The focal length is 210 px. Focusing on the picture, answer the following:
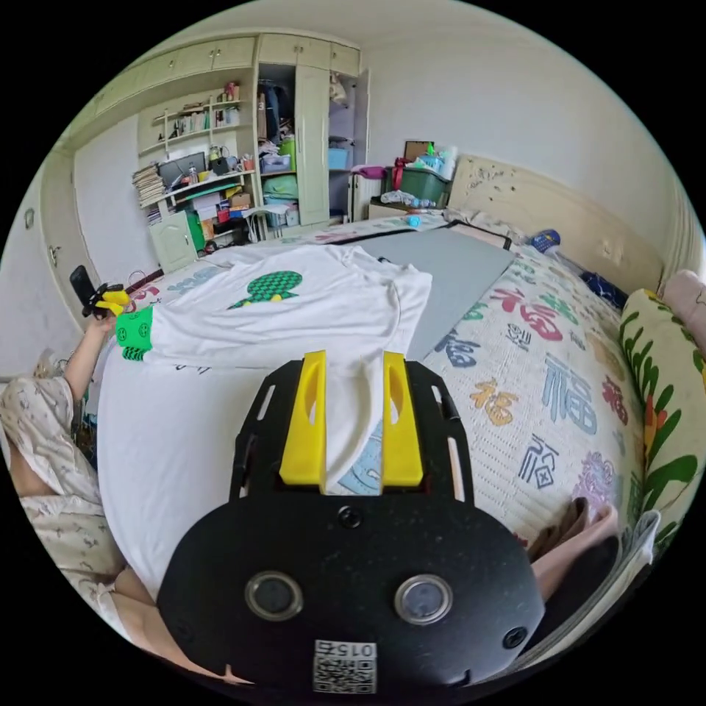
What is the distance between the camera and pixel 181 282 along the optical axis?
772mm

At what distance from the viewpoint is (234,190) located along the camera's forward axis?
96.94 inches

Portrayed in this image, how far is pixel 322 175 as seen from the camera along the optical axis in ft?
9.234

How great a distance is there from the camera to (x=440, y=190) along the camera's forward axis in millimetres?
2150

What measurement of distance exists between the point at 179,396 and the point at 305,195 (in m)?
3.950

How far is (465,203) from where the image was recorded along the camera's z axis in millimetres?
2084

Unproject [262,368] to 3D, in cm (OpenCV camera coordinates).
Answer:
(-17.9, 1.8, 39.4)

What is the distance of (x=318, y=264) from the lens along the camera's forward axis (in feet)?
2.412

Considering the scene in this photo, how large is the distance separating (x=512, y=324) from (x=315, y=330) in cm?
59.3

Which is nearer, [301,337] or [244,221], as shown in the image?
[301,337]

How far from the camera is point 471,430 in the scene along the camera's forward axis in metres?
0.315

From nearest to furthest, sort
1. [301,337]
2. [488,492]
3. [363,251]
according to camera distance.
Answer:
[488,492] → [301,337] → [363,251]

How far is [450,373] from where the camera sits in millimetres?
397

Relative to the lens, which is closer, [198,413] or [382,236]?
[198,413]

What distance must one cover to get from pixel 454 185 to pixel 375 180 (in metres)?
1.163

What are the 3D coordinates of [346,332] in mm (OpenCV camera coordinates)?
(-13, -62, 467)

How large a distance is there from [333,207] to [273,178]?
1410mm

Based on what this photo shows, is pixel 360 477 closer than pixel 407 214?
Yes

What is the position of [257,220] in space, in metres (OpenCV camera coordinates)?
(-1.509, -2.219, 2.721)

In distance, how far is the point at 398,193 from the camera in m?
2.204

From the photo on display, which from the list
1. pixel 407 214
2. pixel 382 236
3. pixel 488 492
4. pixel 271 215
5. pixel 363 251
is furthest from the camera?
pixel 271 215

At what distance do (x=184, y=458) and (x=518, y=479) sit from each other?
56.6 centimetres

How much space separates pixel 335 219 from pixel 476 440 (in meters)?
4.393
